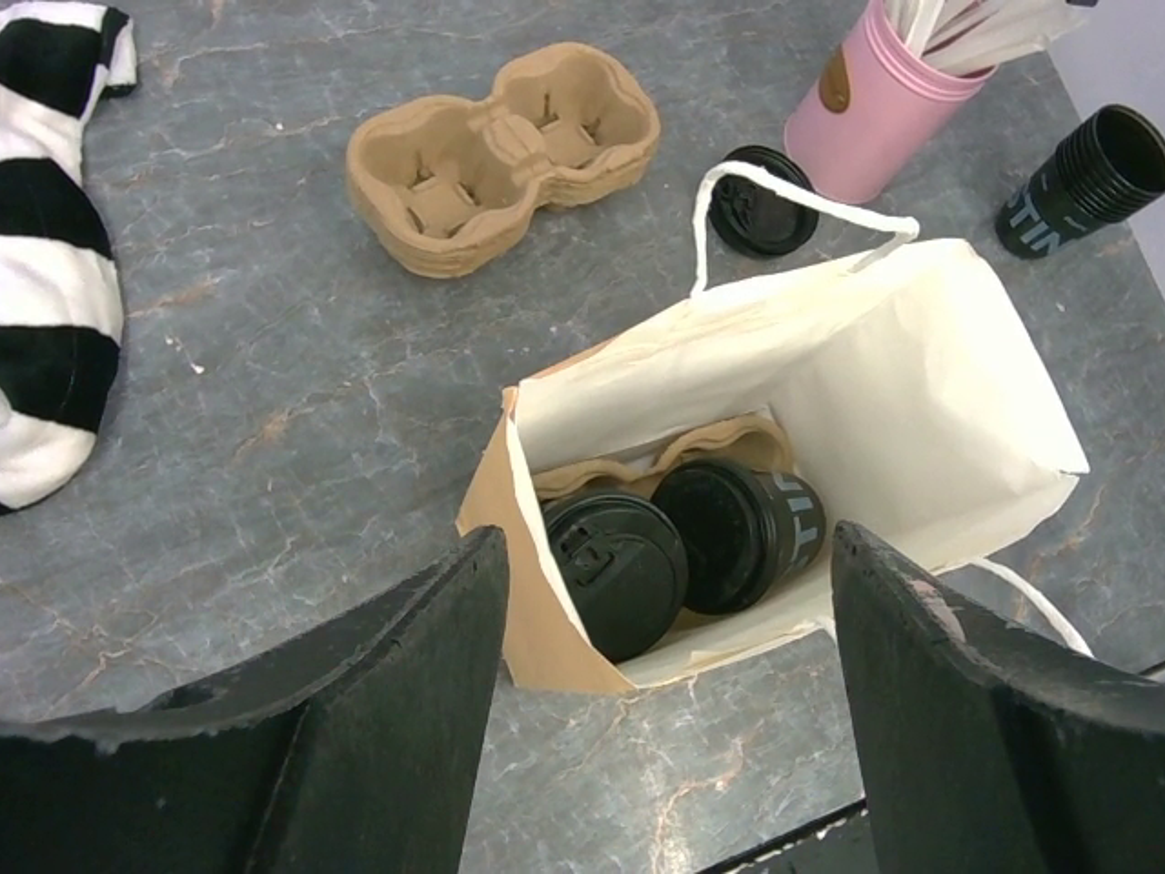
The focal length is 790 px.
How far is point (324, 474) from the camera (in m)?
0.483
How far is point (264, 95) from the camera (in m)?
0.545
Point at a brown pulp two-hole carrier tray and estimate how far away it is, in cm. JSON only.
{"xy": [463, 162], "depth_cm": 53.2}
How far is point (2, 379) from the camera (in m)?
0.398
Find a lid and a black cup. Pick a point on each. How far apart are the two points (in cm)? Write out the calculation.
Lid: at (763, 226), depth: about 63.8 cm
Black cup: at (1105, 173), depth: about 63.3 cm
Offset across the image: about 28.1 cm
Depth offset = 63.8 - 63.3 = 0.5 cm
Distance = sqrt(offset across the image^2 + depth offset^2) = sqrt(28.1^2 + 0.5^2) = 28.1 cm
